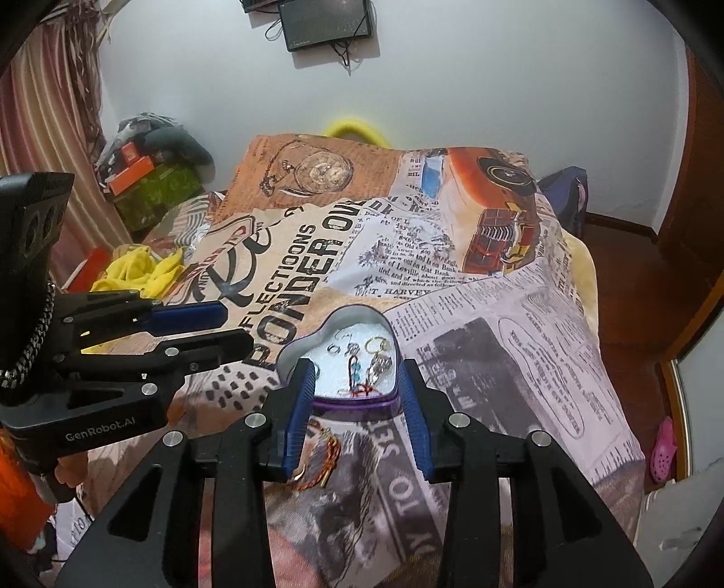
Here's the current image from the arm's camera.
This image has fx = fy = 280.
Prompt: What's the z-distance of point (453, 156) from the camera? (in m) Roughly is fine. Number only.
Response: 0.61

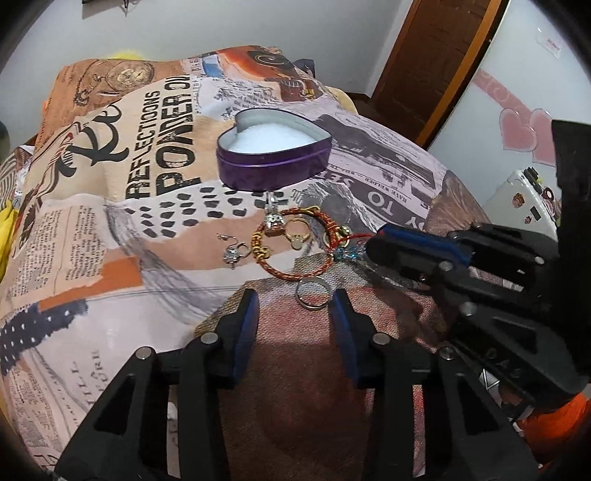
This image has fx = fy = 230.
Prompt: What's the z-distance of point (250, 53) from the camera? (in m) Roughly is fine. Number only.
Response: 0.52

